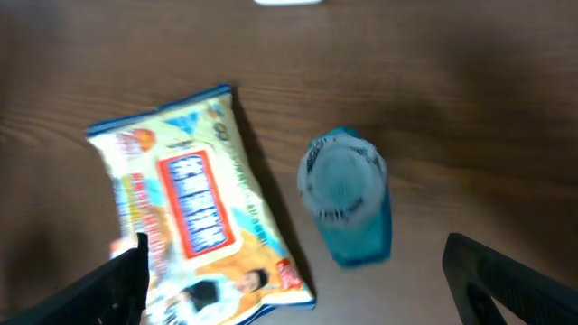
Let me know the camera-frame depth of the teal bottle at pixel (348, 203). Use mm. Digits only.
99
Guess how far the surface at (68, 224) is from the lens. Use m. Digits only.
0.327
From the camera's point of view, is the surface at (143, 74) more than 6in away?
Yes
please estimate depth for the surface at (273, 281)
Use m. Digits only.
0.235
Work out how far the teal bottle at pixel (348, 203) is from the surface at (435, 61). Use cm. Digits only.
24.4
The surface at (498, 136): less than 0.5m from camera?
Yes
